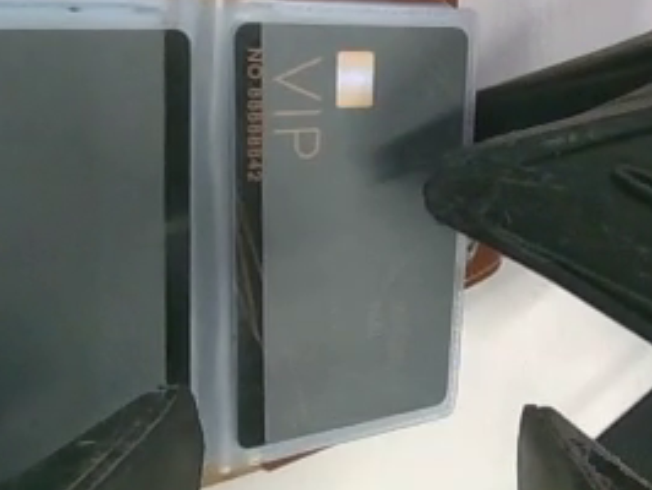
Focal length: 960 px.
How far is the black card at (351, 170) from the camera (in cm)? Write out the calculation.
True span ~ 8.8 cm
Endpoints: (351, 25), (351, 425)
Span in the image = 425 - 25 = 400 px
Depth = focal length * true span / span in the image = 960 * 8.8 / 400 = 21.1 cm
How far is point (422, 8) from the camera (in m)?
0.204
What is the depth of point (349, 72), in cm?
19.5
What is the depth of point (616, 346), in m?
0.328
